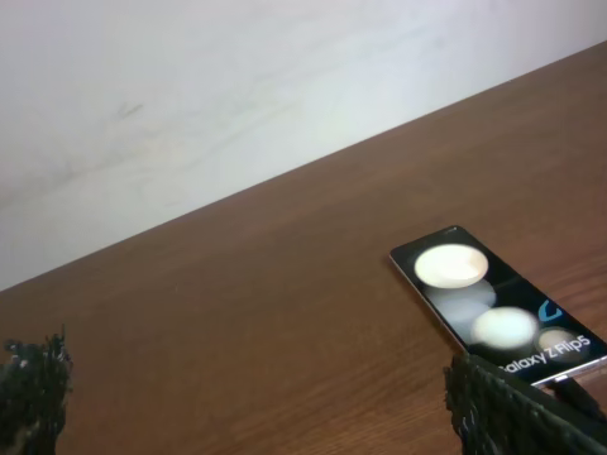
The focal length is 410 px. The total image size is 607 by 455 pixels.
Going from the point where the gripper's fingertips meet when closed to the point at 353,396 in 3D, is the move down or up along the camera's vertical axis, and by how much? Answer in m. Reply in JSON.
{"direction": "down", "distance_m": 0.081}

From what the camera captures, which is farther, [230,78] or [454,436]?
[230,78]

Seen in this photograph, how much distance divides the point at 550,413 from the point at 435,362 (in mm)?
230

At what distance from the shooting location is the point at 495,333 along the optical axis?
11.35 inches

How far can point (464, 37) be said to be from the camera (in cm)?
62.3

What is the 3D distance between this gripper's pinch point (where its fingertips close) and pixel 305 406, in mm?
213

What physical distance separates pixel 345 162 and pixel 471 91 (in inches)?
9.49

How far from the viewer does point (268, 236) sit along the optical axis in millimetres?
492

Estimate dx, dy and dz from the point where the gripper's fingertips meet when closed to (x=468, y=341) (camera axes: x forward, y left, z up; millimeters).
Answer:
(194, -121, -44)

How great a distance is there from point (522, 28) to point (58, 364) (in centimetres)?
75.1

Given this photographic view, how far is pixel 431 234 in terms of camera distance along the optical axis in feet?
1.296

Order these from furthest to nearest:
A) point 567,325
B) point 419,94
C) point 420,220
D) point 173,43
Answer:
point 419,94 > point 173,43 > point 420,220 > point 567,325

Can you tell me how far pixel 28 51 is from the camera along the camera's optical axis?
46.7 cm

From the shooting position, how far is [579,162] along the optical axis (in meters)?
0.436

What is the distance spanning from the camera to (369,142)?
2.079 ft

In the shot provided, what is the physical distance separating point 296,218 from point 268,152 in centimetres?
15.0

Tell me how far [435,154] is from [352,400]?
1.182 ft

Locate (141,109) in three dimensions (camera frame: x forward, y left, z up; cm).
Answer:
(53.4, 21.9, 15.9)

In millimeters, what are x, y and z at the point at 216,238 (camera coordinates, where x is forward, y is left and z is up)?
(525, 113, -14)

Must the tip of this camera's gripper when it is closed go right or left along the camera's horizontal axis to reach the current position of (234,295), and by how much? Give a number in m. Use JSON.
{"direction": "left", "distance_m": 0.061}

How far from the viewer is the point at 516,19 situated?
24.98 inches

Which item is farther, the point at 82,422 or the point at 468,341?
the point at 82,422

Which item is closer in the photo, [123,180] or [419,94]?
[123,180]

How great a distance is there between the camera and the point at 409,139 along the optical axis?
1.972 feet

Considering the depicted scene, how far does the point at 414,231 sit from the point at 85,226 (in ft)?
1.507

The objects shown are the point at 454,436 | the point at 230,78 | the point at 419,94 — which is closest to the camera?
the point at 454,436

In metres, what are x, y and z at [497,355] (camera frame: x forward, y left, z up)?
(0.273, -0.123, -0.082)
